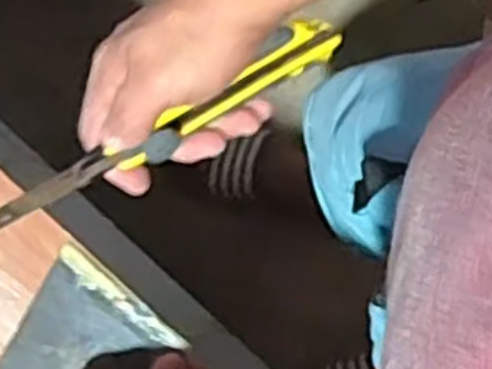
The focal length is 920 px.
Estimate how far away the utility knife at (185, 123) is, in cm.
50.3
